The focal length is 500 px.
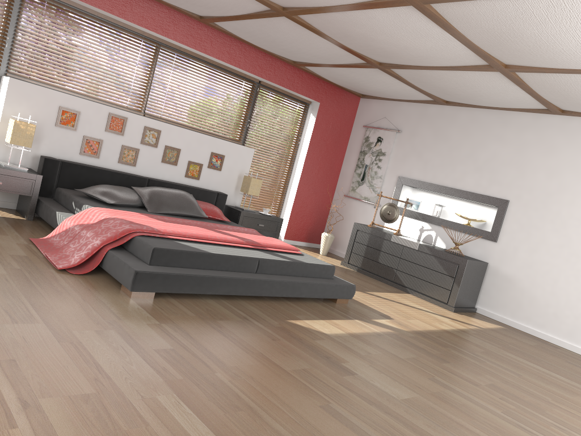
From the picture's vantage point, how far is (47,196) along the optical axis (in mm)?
4838

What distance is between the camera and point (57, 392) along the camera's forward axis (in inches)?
74.3

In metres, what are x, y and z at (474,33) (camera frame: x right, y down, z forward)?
(1.35, -1.36, 3.71)

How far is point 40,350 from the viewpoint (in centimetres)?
217

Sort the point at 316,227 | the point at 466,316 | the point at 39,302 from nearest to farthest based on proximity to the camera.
the point at 39,302, the point at 466,316, the point at 316,227

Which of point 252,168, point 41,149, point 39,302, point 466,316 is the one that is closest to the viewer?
point 39,302

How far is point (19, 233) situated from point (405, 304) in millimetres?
3689

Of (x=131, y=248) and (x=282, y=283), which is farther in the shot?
(x=282, y=283)

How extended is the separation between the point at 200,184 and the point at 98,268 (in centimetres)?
263

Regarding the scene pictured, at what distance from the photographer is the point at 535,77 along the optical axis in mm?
4386

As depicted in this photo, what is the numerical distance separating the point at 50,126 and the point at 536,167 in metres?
5.18

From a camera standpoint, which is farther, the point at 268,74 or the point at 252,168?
the point at 252,168

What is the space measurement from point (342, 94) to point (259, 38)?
7.55 feet

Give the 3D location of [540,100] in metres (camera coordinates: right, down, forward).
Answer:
(2.50, -1.17, 5.04)

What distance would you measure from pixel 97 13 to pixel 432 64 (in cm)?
341

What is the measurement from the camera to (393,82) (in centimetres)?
591

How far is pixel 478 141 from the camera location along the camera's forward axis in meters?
6.25

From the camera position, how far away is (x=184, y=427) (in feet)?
6.15

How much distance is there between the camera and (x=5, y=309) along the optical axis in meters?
2.50

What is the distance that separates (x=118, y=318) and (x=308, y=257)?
2.21m

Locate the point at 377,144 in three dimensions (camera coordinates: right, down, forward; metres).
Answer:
(1.27, -1.08, 7.37)

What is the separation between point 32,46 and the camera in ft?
16.1

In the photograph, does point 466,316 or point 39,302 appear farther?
point 466,316
